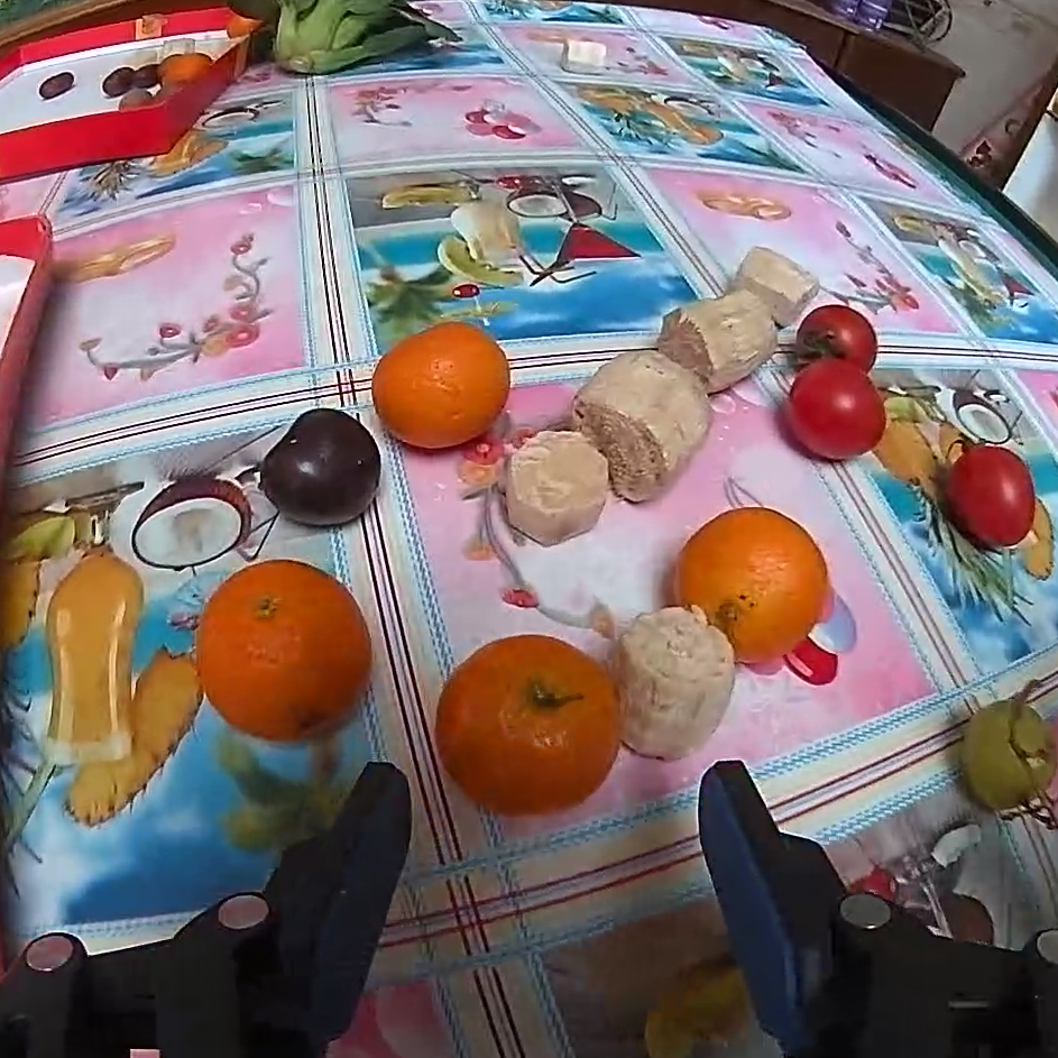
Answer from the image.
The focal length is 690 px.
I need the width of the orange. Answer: Best guess: 1.3 inches.
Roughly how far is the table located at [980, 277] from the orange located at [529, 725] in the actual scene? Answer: 15.2 inches
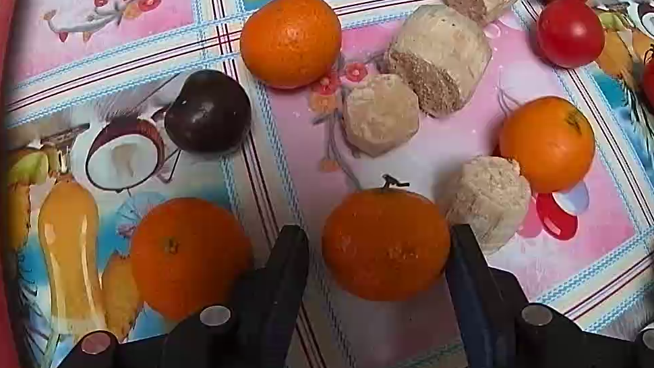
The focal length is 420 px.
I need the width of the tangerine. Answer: Best guess: 1.3 inches.
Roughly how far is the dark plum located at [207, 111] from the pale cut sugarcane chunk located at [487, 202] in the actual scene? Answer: 3.5 inches
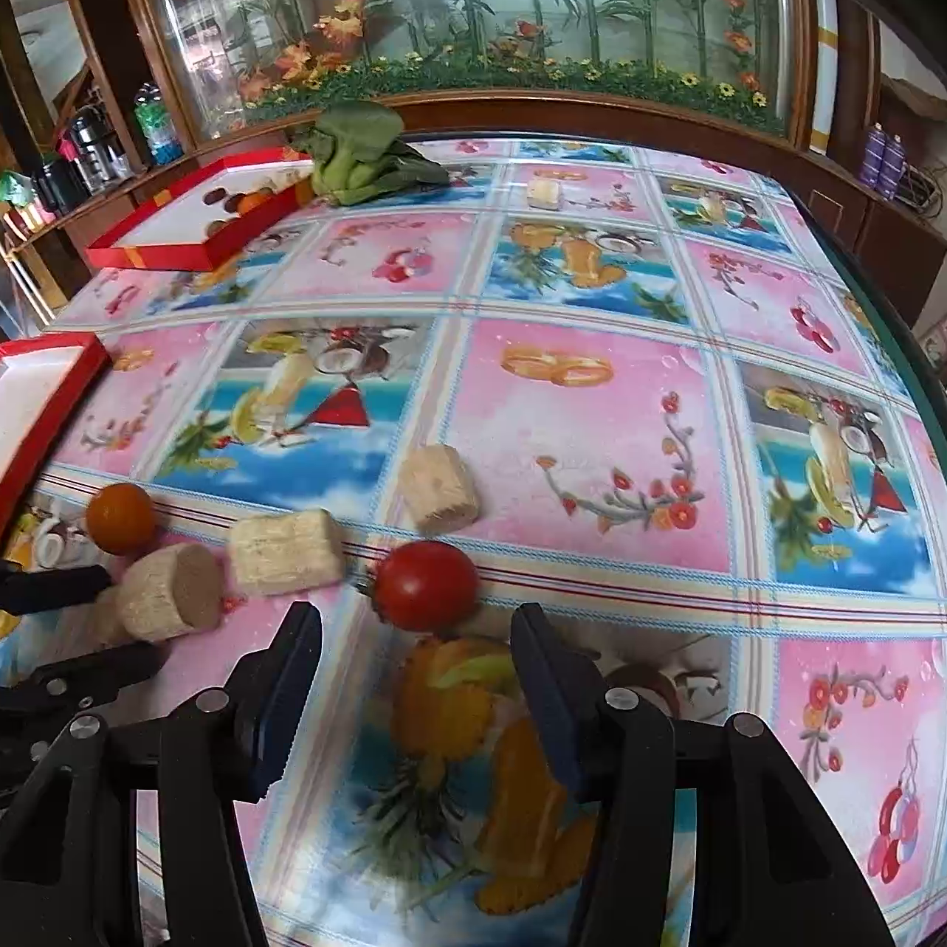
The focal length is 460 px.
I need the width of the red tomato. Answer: Best guess: 1.4 inches.
